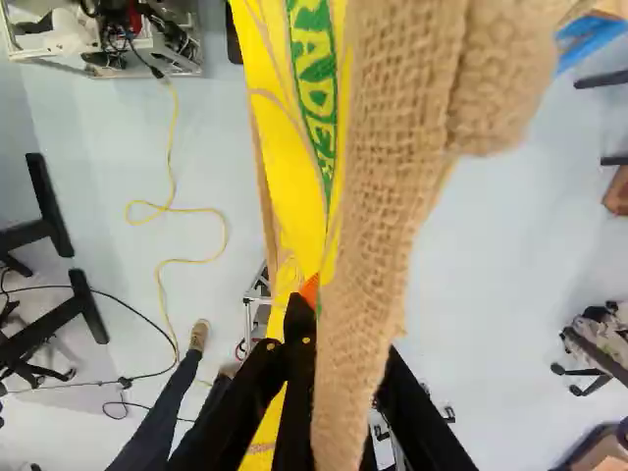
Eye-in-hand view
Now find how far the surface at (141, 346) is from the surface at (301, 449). They're about 2.10 metres apart.
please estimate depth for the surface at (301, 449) That's 0.08 metres.
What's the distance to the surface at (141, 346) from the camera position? 1.64 metres from the camera.
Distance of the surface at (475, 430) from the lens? Roughly 1.97 metres from the viewpoint.
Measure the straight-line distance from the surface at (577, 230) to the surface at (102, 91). They're about 2.50 metres apart.
